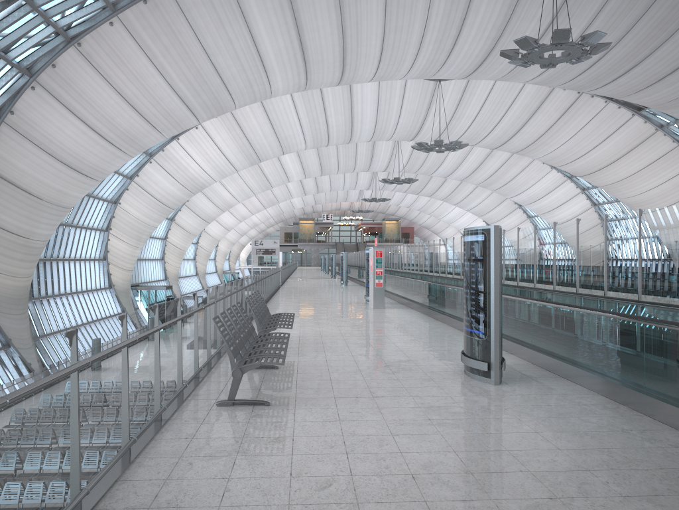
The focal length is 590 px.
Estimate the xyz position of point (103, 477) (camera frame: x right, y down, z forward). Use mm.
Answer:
(-1492, 1400, 3711)

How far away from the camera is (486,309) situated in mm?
7013

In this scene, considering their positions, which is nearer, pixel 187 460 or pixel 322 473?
pixel 322 473

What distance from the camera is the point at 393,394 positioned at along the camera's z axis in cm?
646

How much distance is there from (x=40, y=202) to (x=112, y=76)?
767 centimetres

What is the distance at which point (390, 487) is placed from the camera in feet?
12.5

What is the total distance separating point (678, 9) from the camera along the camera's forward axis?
86.6ft

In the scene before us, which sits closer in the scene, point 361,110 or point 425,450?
point 425,450

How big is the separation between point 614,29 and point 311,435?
1143 inches

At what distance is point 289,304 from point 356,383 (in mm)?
12480

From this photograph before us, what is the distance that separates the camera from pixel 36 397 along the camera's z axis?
3004 millimetres

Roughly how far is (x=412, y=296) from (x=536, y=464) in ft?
46.1

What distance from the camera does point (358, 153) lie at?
208 ft

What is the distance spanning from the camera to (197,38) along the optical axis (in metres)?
25.4

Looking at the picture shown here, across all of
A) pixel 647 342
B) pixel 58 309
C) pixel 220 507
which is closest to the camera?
pixel 220 507

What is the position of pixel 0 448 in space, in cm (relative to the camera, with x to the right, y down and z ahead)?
(-153, 87, 266)

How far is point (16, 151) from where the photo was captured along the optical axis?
2604cm

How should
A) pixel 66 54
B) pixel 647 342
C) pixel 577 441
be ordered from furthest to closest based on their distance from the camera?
pixel 66 54 → pixel 647 342 → pixel 577 441

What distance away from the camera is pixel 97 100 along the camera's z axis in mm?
26184

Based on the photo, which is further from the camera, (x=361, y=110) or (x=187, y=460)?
(x=361, y=110)

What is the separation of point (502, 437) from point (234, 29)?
79.9 feet

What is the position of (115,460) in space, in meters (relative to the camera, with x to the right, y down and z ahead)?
(-1.51, 1.38, 3.96)

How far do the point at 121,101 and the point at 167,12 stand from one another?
4.99 m
